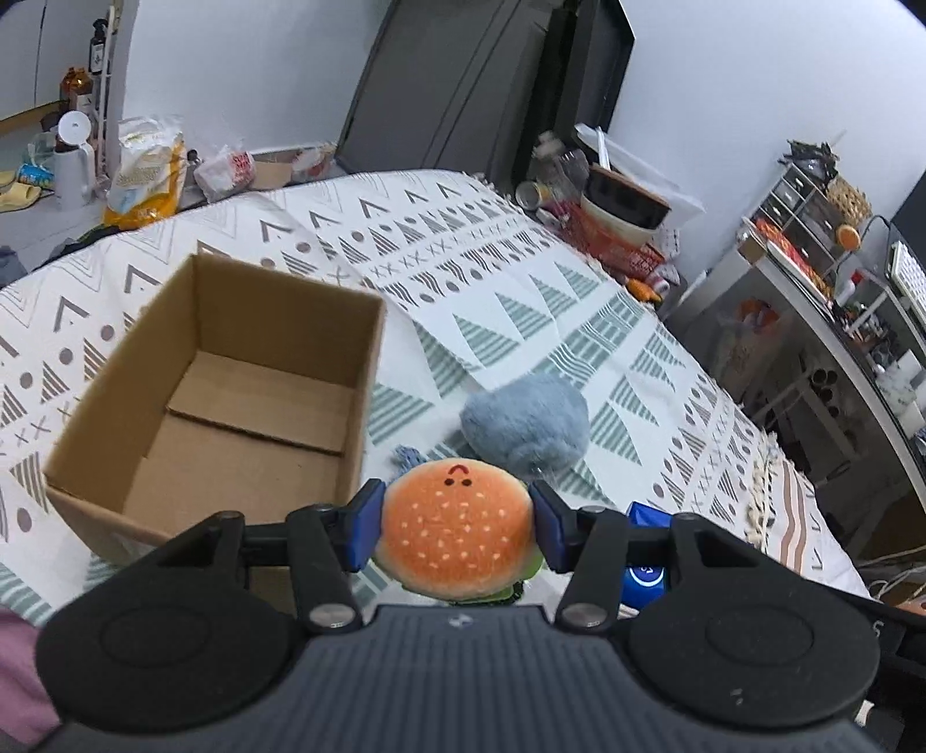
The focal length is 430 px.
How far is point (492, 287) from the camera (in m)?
0.54
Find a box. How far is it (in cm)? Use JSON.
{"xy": [232, 398], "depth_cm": 30.5}
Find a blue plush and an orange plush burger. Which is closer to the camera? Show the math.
Blue plush: at (528, 427), depth ~ 30.6 cm
Orange plush burger: at (458, 521), depth ~ 11.6 cm
Compare the depths: 11.6 < 30.6
Closer: orange plush burger
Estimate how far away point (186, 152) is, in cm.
96.6
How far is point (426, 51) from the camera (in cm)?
117.8
